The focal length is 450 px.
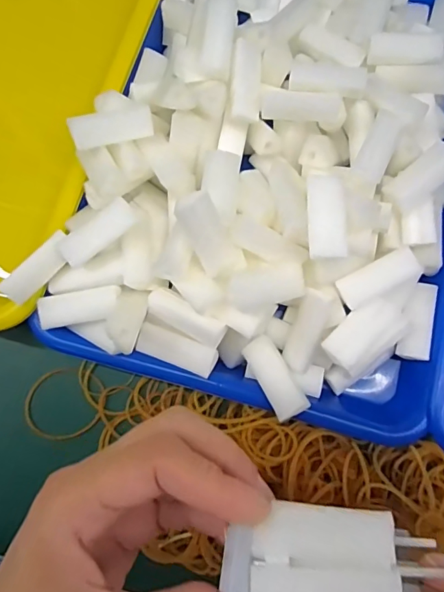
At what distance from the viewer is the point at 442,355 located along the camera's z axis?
257mm

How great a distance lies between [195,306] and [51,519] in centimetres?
10.7

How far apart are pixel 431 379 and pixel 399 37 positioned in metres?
0.214

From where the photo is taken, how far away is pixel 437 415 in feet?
0.832

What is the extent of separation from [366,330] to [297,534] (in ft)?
0.395

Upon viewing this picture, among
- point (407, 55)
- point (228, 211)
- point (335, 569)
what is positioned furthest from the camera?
point (407, 55)

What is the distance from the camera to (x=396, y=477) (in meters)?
0.268

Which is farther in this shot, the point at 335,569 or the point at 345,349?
the point at 345,349

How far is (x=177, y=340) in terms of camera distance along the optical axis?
0.257m

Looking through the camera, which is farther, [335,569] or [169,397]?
[169,397]

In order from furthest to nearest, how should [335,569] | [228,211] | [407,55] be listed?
[407,55], [228,211], [335,569]

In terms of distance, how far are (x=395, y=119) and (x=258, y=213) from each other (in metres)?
0.099

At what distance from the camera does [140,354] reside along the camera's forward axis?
0.265 metres

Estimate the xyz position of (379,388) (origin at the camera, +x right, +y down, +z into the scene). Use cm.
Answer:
(9.7, 5.6, 27.9)

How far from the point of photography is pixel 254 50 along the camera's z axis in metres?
0.254

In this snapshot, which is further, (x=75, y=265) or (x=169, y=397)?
(x=169, y=397)

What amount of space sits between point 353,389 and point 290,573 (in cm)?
14.8

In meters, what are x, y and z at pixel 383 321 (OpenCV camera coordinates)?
(0.090, 0.014, 0.248)

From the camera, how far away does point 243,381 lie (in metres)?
0.271

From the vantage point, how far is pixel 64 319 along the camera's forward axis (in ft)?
0.860

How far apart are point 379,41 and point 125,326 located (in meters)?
0.240

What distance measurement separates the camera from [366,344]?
0.245 meters

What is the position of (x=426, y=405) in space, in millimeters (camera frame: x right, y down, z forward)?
(115, 61, 256)
